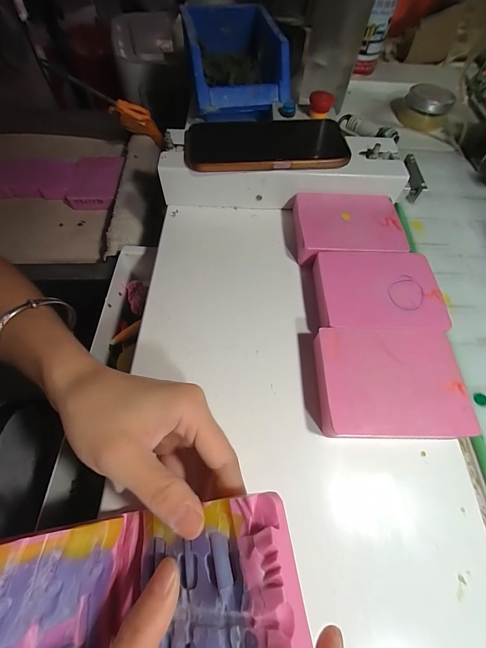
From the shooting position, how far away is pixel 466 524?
0.19m

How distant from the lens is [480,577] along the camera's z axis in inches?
6.84

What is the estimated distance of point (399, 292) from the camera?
240 mm

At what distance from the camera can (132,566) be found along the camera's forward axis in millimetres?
157

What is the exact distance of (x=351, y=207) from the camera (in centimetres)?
28.5

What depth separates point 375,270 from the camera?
9.81 inches

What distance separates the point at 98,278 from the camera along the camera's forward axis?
0.35 m

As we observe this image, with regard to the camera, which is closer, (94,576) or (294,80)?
(94,576)

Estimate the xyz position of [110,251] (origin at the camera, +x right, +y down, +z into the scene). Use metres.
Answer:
(-0.174, -0.095, 0.368)

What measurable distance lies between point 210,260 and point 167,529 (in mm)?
224

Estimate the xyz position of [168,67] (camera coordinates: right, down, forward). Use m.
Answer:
(-0.168, -0.579, 0.636)

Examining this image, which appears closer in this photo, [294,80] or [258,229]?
[258,229]

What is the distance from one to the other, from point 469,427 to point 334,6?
46.2 cm

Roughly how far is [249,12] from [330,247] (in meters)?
0.41

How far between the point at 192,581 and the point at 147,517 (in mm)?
44

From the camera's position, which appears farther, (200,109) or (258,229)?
(200,109)

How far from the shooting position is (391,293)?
239mm

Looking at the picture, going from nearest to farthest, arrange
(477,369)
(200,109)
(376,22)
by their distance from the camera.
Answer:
(477,369) → (200,109) → (376,22)

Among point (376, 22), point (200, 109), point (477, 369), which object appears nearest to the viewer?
point (477, 369)

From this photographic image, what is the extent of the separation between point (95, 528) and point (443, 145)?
58.0 cm

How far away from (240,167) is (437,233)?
8.66 inches

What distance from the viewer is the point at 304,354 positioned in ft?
0.80

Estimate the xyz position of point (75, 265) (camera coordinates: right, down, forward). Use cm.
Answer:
(-21.7, -7.5, 36.4)
